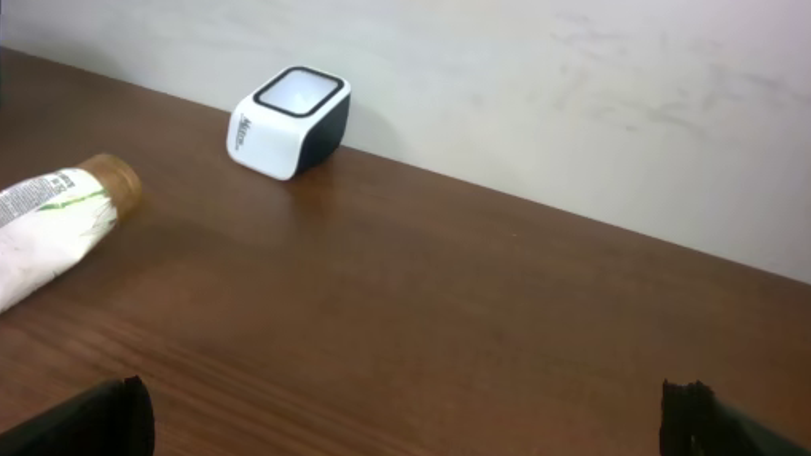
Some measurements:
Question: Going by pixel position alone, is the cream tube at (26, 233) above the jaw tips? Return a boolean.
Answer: True.

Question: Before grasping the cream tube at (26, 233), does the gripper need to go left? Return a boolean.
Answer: True

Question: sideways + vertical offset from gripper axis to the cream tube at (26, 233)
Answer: Left 223 mm, down 64 mm.

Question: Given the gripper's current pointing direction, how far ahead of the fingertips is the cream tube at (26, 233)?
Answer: Roughly 206 mm.

